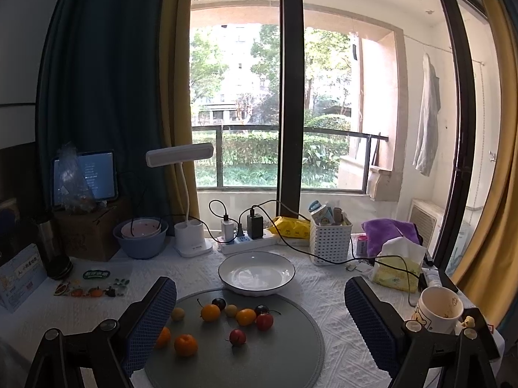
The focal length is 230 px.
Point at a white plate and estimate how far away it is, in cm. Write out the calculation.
Location: (251, 273)
Endpoints: (218, 273), (294, 273)
Size in the image = 294 - 218 = 76 px
Actual size ≈ 17.5 cm
Depth = focal length × actual size / size in the image = 230 × 17.5 / 76 = 53.0 cm
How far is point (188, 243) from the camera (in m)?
0.646
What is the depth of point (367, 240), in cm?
59.5
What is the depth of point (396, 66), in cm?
160.8
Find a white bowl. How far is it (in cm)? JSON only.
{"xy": [144, 227], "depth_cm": 63.3}
